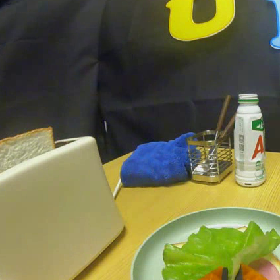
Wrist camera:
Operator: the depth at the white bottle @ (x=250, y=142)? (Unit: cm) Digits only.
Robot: 36.2
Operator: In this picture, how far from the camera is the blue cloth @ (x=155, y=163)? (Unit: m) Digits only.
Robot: 0.499
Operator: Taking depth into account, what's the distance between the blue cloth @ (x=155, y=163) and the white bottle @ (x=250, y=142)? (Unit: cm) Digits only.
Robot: 22.3
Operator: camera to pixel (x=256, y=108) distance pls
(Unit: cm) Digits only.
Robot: 35.6
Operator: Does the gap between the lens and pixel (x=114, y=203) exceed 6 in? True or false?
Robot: true
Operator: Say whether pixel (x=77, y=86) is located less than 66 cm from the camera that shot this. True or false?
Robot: false
